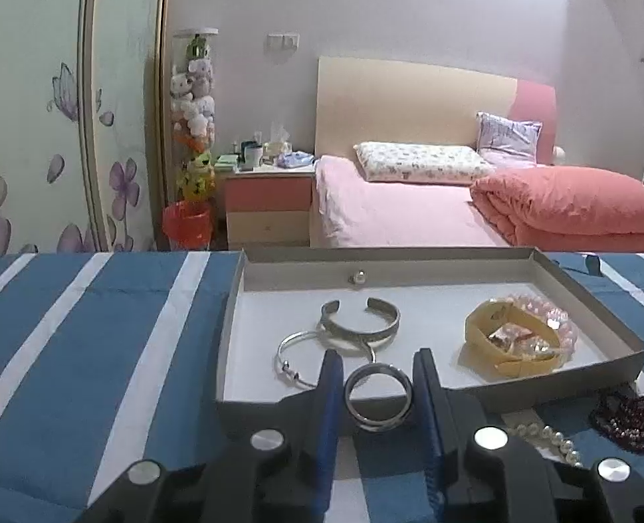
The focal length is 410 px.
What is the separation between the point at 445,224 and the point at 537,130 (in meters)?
1.274

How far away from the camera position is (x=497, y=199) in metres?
1.429

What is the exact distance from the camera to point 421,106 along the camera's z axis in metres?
2.082

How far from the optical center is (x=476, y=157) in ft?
6.345

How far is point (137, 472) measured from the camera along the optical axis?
67 millimetres

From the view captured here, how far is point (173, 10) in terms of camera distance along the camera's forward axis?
1.819 metres

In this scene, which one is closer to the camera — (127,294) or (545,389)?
(545,389)

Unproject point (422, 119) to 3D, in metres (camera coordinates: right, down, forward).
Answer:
(0.537, -0.784, 2.109)

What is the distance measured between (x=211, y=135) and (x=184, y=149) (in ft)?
0.542

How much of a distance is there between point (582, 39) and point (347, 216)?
209.9cm

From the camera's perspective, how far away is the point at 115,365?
11.14 inches

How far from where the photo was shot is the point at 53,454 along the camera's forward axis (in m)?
0.198

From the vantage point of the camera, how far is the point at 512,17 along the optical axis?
75.70 inches

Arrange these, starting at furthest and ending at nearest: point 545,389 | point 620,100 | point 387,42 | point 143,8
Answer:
1. point 620,100
2. point 387,42
3. point 143,8
4. point 545,389

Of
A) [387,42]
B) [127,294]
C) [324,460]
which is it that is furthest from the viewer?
[387,42]

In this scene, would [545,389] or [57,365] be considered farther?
[57,365]

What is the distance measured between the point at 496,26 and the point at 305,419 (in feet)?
8.347

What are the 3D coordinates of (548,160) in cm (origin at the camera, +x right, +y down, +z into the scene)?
(137.1, -63.0, 217.2)

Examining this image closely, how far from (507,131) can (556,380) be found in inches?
85.81

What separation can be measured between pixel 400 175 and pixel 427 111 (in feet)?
1.834

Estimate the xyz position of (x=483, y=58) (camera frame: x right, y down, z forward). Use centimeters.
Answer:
(90.5, -119.3, 203.6)

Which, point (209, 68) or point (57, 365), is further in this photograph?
point (209, 68)

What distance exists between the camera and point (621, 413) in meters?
0.224
